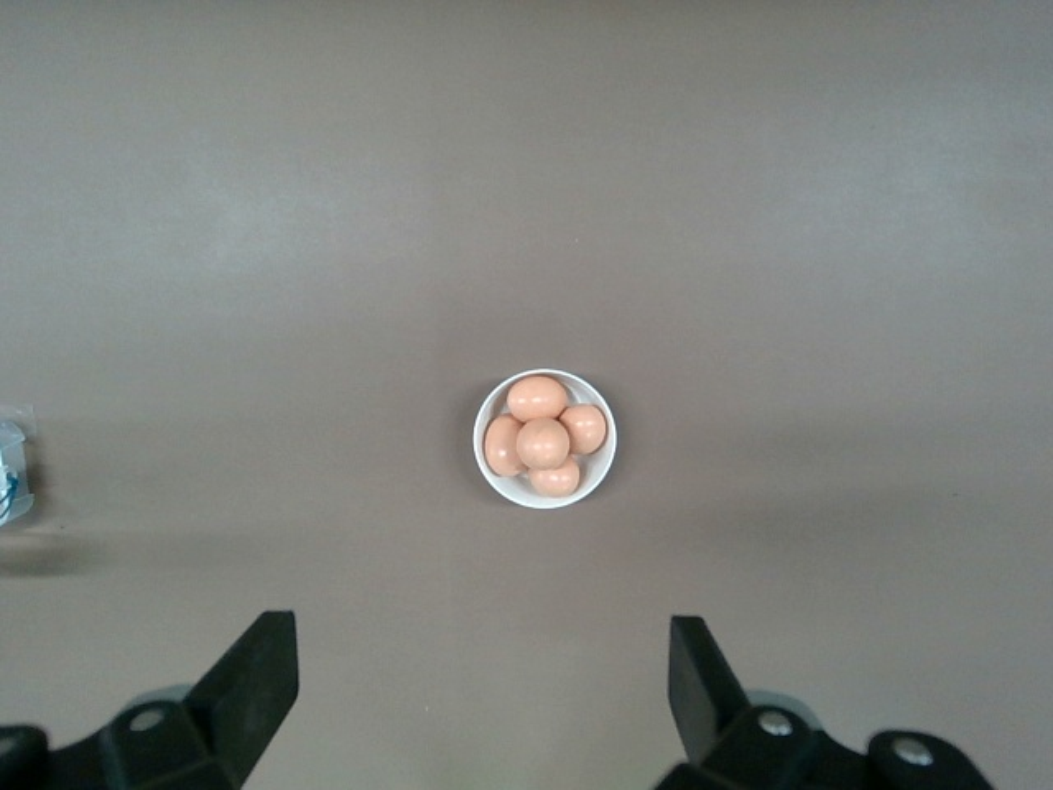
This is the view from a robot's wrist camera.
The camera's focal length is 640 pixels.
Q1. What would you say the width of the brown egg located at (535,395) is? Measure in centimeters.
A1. About 3.4 centimeters, judging by the image.

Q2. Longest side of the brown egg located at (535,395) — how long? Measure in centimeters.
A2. Roughly 5.0 centimeters at its longest.

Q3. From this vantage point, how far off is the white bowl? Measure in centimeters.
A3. Its depth is about 54.9 centimeters.

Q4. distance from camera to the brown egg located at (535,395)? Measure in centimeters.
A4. Close to 52.5 centimeters.

